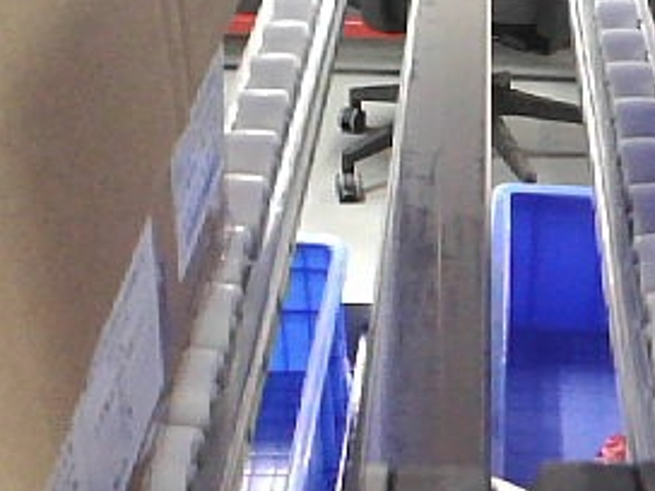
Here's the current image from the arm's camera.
Query: How far away does the dark rail @ (446,167) sit from the point where this was shot, in millimeters? Format: JSON
Result: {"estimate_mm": 481}
Query: Of the two, the spot at pixel (196,470) and the spot at pixel (92,167), which is closest to the camera? Format: JSON
Result: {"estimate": "spot at pixel (92,167)"}
Query: If you measured from the camera, would the spot at pixel (441,152) or the spot at pixel (136,186) be closer? Format: JSON
Result: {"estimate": "spot at pixel (136,186)"}
Query: Now find how far the spot at pixel (196,470) is from the dark rail @ (446,167). In millimeters, please. Format: JSON
Result: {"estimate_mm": 160}
